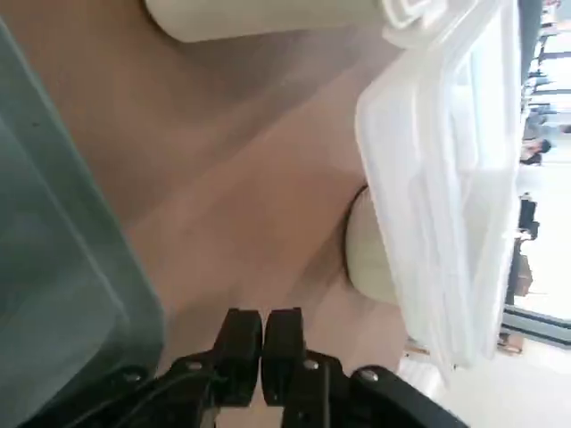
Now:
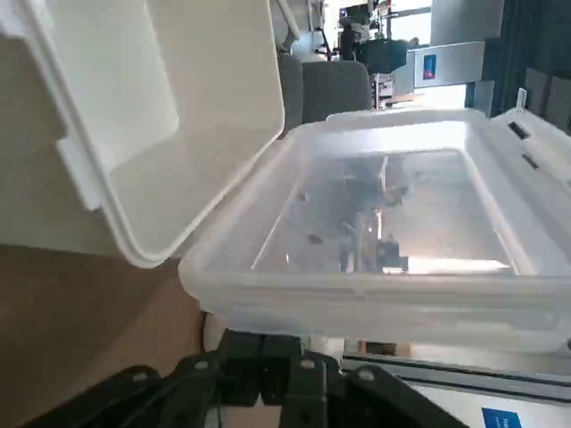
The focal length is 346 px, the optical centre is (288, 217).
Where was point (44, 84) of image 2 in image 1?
moved
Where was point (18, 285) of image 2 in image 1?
[197, 110]
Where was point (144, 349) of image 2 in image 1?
[295, 228]
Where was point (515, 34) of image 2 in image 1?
out of view
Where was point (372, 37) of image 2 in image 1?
out of view
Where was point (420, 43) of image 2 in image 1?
out of view
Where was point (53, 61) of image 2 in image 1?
moved
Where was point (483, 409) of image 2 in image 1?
out of view
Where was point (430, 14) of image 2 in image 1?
out of view
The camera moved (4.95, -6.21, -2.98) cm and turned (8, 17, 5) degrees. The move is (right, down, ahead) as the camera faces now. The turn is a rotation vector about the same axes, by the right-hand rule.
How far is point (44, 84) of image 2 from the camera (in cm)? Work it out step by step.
In image 1: it moved, so can't triangulate
Depth by eye: about 9.6 cm
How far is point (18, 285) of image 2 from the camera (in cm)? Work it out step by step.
In image 1: (197, 110)
Lens distortion: small
Without the rotation = (197, 110) rotated by (-8, -17, -5) degrees = (71, 164)
Shift in y = 164 - 285 = -121 px
Pixels from centre = 164 - 217 = -53 px
Depth = (focal length * move down - pixels from centre * move ahead) / shift = (346 * (-6.21) - (-53) * (-2.98)) / (-121) = (-2148.66 - 157.94) / (-121) = -2306.6 / (-121) = 19.1 cm
